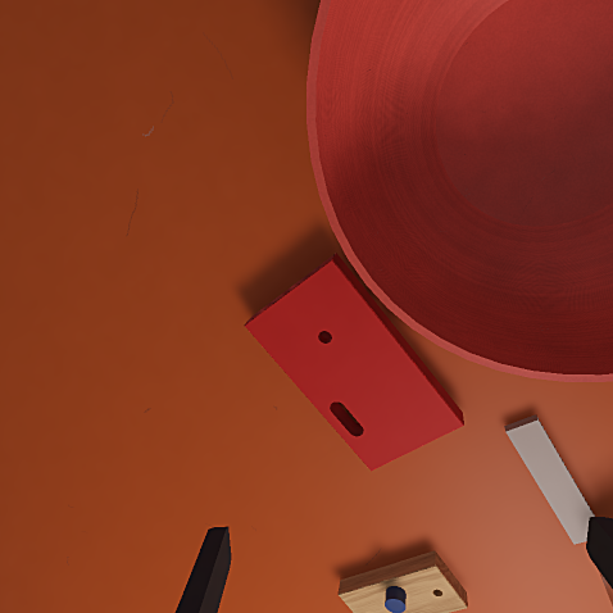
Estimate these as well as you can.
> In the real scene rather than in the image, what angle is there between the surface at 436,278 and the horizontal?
59 degrees
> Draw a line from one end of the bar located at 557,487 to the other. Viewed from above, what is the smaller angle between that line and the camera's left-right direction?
55 degrees
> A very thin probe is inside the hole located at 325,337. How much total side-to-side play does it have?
0.7 cm
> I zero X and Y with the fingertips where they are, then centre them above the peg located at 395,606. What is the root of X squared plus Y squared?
19.7 cm
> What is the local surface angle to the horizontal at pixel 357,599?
0 degrees
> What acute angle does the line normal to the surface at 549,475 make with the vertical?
0 degrees
